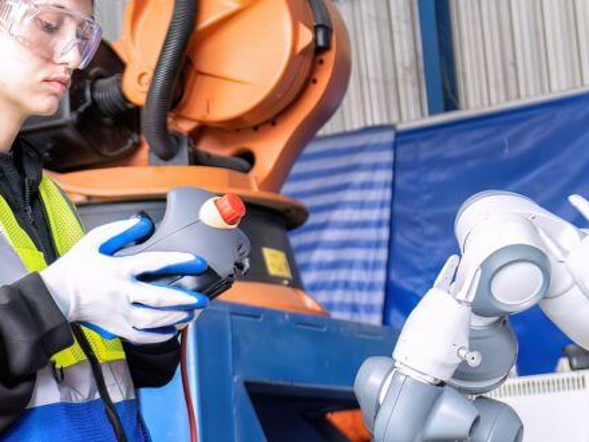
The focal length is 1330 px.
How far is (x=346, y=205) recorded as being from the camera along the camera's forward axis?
735cm

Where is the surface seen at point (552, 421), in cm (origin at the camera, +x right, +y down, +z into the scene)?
(71, 55, 367)

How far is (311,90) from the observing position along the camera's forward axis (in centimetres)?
346

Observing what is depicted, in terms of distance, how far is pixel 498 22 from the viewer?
9006 millimetres

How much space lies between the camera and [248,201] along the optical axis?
3297mm

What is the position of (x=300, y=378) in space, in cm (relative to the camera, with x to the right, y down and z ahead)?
(1, 37, 310)

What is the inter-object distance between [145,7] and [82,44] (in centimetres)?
161

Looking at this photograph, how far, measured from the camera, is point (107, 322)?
1.52m

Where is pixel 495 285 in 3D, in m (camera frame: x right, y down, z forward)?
(0.28, 0.09, 1.89)

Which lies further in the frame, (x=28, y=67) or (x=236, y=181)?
(x=236, y=181)

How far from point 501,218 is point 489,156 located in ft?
16.9

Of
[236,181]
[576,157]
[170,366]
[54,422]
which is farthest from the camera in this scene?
[576,157]

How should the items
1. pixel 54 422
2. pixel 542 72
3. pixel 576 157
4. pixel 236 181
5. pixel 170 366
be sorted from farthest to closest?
pixel 542 72, pixel 576 157, pixel 236 181, pixel 170 366, pixel 54 422

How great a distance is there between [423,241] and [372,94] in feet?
8.03

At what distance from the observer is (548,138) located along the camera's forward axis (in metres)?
6.89

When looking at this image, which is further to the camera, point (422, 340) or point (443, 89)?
point (443, 89)

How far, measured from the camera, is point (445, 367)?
6.36 ft

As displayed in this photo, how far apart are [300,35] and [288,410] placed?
41.9 inches

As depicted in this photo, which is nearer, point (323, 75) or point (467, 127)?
point (323, 75)

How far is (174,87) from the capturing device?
10.9 ft

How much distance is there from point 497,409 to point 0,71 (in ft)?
3.08

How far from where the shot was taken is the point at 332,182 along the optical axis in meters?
7.44

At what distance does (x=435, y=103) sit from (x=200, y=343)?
6265 mm
